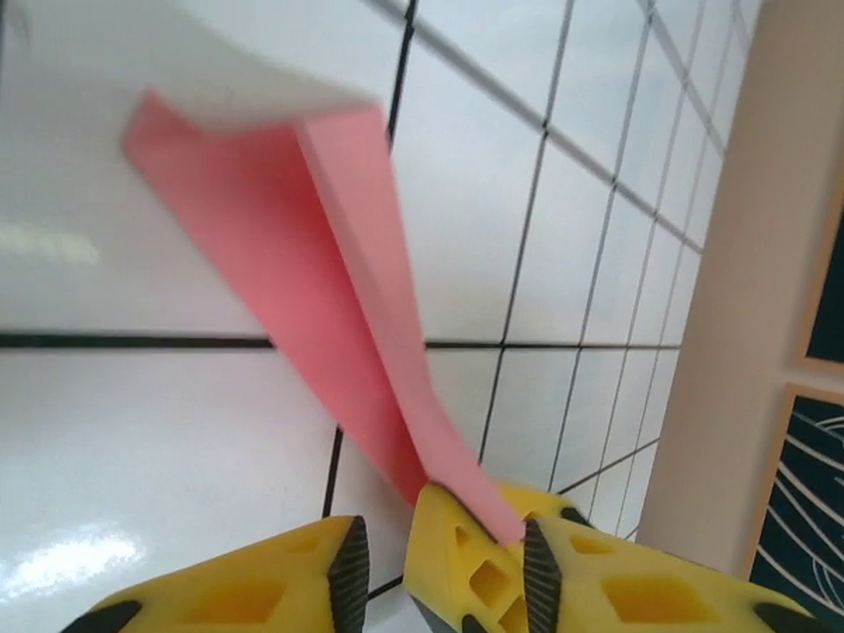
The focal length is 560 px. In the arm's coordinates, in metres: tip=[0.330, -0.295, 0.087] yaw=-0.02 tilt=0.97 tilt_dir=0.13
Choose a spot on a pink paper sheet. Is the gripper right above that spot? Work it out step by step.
Pink paper sheet: at (287, 204)
Where the gripper would land: (186, 420)
Error right in the image ~ 0.036 m
Error up in the image ~ 0.049 m
Image right, in the arm's axes = (cos(yaw), sin(yaw)) = (cos(-0.02), sin(-0.02)) = (1.000, -0.020)
Image up, in the arm's axes = (-sin(yaw), cos(yaw)) = (0.020, 1.000)
Move = error right * image right + error up * image up = 0.036 * (1.000, -0.020) + 0.049 * (0.020, 1.000) = (0.037, 0.048) m
New position = tip + move = (0.330, -0.295) + (0.037, 0.048) = (0.367, -0.247) m
Distance to move = sqrt(0.037**2 + 0.048**2) = 0.061 m
Lined up (within 0.02 m)? 0.061 >= 0.02, so no
